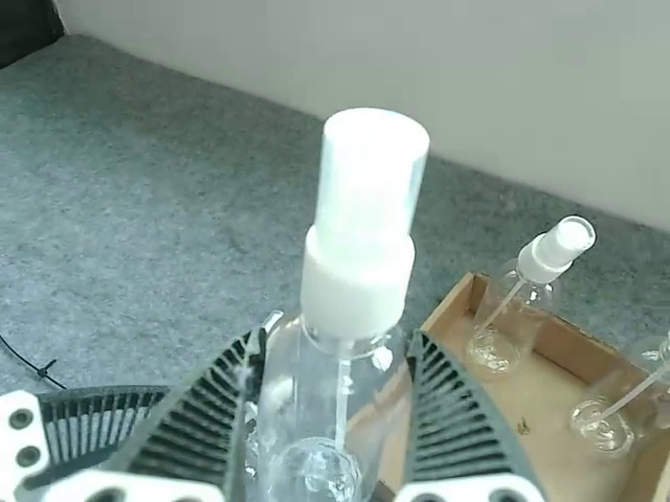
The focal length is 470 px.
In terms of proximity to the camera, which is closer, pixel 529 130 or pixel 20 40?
pixel 529 130

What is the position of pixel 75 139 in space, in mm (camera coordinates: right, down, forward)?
(-282, -117, 494)

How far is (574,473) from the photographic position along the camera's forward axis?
286 millimetres

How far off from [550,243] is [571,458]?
15.2 cm

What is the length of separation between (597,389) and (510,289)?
0.282 feet

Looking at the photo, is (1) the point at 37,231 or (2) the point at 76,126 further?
(2) the point at 76,126

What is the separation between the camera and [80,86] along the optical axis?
55.6 cm

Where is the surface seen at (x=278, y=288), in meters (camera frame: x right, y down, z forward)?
(-0.054, 0.029, 0.374)

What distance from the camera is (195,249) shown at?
399 mm

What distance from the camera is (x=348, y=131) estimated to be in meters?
0.107

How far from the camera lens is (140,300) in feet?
1.204

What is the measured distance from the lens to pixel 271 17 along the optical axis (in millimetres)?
462

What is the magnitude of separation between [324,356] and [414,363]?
0.021 meters

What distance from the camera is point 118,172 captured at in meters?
0.462

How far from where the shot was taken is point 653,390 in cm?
24.3

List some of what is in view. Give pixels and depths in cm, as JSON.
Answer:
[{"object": "capped bottle", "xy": [351, 303], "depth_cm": 10.5}]

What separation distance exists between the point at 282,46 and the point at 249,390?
449 mm
